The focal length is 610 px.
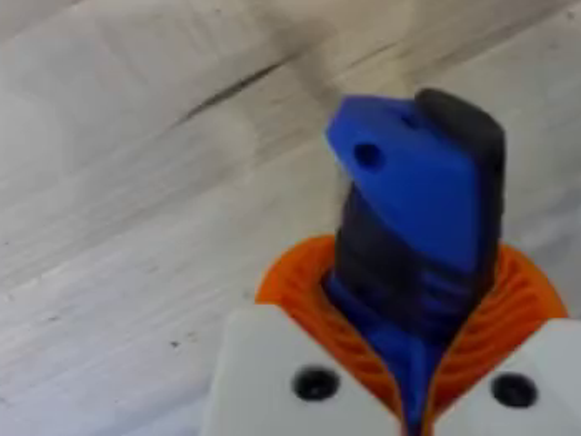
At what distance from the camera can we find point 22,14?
0.913 feet

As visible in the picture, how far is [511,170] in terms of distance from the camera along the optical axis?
0.272 metres

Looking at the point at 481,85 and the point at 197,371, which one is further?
the point at 197,371

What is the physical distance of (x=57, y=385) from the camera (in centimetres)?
31.7

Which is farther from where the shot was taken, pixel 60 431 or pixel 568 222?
pixel 60 431

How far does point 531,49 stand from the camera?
0.259 m

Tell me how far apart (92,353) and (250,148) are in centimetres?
12.6

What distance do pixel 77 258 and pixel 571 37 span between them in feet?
0.810

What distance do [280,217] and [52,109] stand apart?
0.355ft

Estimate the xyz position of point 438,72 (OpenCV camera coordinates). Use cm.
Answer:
(6.6, -6.5, 26.5)

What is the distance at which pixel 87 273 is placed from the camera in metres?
0.302

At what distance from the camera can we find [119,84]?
28.1 centimetres

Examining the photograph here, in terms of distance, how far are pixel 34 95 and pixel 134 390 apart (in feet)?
0.473

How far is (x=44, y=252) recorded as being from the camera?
0.302m

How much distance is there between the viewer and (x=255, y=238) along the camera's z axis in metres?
0.291

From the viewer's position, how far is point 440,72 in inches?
10.44

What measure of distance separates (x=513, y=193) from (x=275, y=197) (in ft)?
0.365

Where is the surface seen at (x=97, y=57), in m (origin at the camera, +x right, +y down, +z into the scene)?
(-0.081, -0.069, 0.279)

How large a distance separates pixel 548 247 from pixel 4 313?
259mm

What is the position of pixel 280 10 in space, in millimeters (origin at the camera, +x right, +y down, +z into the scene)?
(-4, -89, 267)
